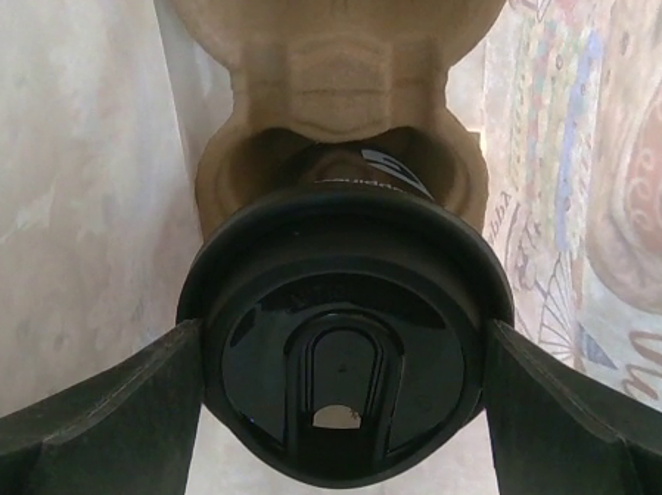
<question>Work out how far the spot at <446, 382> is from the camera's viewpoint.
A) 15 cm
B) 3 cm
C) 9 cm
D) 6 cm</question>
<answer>A</answer>
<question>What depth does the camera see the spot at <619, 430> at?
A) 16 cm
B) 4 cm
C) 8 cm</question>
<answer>C</answer>
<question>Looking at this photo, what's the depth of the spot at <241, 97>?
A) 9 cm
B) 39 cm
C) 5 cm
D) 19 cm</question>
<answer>D</answer>
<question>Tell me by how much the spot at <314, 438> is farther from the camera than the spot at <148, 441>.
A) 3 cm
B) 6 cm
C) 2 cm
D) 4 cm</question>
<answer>B</answer>
